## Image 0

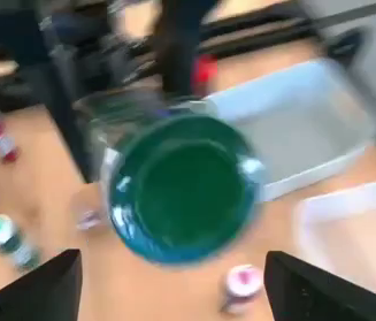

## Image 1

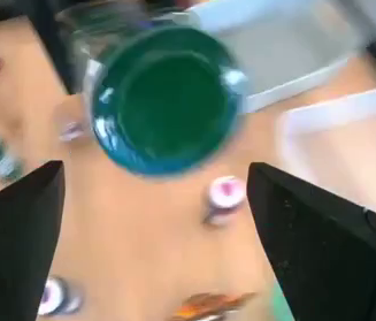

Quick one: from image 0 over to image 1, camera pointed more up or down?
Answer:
down
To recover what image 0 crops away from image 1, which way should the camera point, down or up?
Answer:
down
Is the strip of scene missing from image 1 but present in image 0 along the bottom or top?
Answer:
top
